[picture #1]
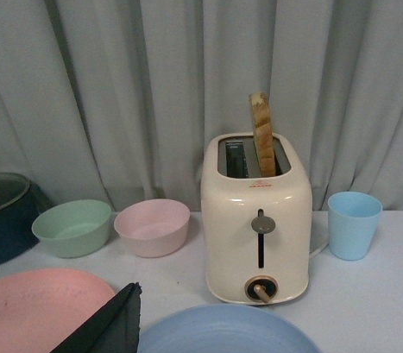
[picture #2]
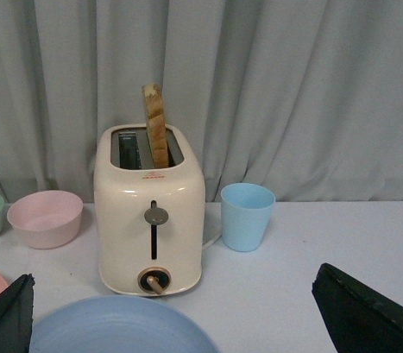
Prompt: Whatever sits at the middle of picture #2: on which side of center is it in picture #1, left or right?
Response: right

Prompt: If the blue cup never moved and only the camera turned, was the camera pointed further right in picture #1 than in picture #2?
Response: no

